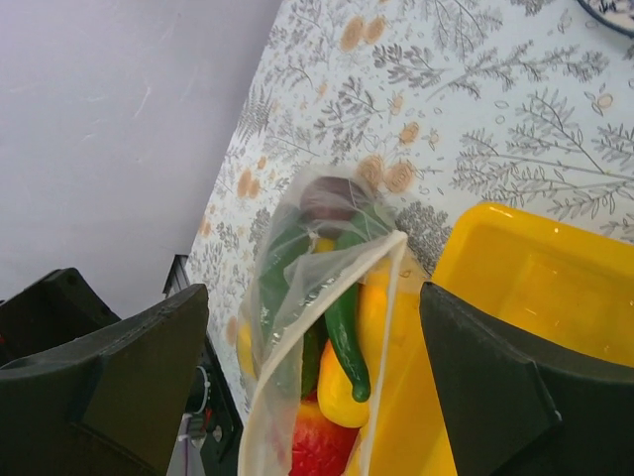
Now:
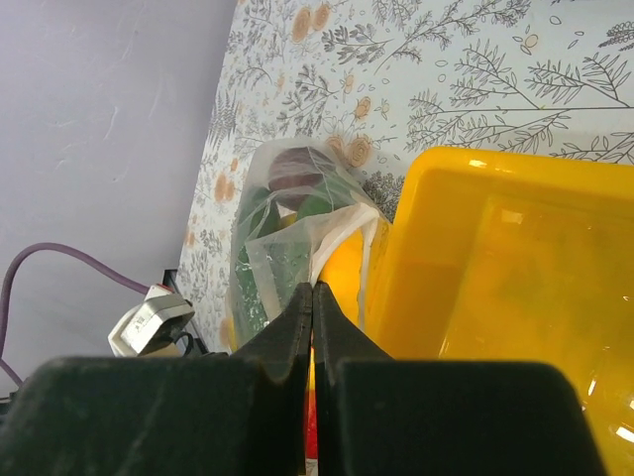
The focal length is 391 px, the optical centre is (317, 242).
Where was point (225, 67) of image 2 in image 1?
[263, 62]
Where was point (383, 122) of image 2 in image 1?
[430, 152]
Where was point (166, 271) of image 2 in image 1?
[177, 255]
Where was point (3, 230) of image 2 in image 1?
[22, 197]
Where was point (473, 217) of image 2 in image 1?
[517, 271]
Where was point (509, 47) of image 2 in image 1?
[579, 102]
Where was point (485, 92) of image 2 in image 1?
[546, 144]
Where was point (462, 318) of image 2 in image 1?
hidden
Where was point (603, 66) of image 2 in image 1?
out of view
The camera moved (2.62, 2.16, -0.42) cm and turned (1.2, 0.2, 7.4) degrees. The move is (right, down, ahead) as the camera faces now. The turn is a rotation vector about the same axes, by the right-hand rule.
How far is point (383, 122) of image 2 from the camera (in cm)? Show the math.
In image 1: (430, 152)
Lens distortion: small
Corrected for the turn = (430, 152) rotated by (-1.2, -0.2, -7.4) degrees = (416, 147)
Parallax in x = 416 − 383 = 33 px
Pixels from centre = 416 − 317 = 99 px
Depth = (focal length × move right − pixels from centre × move ahead) ÷ parallax = (391 × 2.62 − 99 × (-0.42)) ÷ 33 = (1024.42 − (-41.58)) ÷ 33 = 1066 ÷ 33 = 32.3 cm
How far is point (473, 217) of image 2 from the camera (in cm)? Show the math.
In image 1: (517, 271)
Lens distortion: small
Corrected for the turn = (517, 271) rotated by (-1.2, -0.2, -7.4) degrees = (518, 253)
Parallax in x = 518 − 473 = 45 px
Pixels from centre = 518 − 317 = 201 px
Depth = (focal length × move right − pixels from centre × move ahead) ÷ parallax = (391 × 2.62 − 201 × (-0.42)) ÷ 45 = (1024.42 − (-84.42)) ÷ 45 = 1108.84 ÷ 45 = 24.6 cm
